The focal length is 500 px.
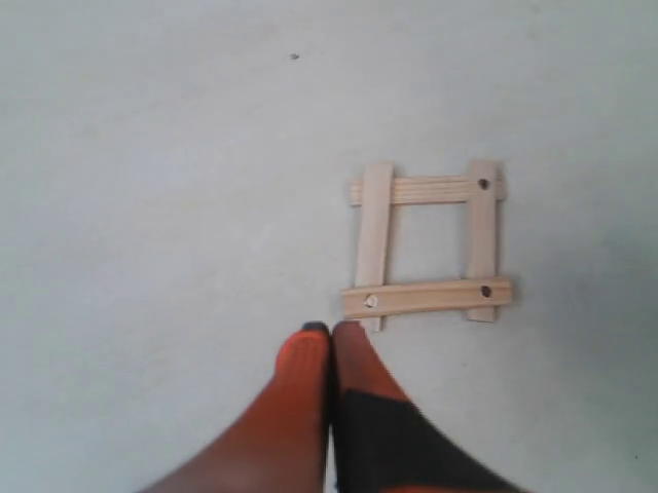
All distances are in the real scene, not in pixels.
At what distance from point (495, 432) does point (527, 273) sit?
107mm

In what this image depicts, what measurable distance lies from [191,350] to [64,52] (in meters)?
0.22

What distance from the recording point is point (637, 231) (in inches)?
14.82

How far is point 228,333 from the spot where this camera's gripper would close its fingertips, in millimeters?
197

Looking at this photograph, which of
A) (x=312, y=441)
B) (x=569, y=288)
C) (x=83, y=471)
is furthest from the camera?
(x=569, y=288)

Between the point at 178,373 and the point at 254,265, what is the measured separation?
76mm

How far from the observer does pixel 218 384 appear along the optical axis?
0.963 ft

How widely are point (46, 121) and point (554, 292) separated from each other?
1.158 feet

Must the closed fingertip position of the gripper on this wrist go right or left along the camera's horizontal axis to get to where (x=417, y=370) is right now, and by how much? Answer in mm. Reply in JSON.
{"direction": "right", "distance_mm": 55}

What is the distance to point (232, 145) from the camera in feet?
1.12

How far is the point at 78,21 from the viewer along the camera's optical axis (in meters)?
0.35

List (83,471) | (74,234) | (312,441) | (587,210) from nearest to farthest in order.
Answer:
(312,441) < (83,471) < (74,234) < (587,210)

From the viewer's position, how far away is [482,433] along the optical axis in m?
0.31

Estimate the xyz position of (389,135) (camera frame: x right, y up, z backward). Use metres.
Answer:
(0.045, 0.064, -0.367)

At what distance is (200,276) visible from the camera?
311 millimetres

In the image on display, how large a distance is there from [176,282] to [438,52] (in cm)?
26.3

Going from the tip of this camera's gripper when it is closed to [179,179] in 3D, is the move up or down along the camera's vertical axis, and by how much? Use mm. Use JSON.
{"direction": "up", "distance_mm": 61}

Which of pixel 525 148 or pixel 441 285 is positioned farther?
pixel 525 148

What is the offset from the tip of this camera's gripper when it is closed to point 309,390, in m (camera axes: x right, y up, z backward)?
(-0.005, 0.004, 0.034)

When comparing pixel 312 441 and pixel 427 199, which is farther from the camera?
pixel 427 199

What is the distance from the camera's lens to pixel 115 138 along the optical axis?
330mm

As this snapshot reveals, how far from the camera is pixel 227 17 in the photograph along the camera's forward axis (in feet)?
1.23

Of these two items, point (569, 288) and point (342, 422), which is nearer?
point (342, 422)

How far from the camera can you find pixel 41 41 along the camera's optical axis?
343mm

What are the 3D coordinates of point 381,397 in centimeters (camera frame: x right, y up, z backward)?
(0.9, -2.9, -8.3)

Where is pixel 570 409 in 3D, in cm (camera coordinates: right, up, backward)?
(15.3, -11.8, -32.3)

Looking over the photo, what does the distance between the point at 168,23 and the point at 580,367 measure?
0.37 meters
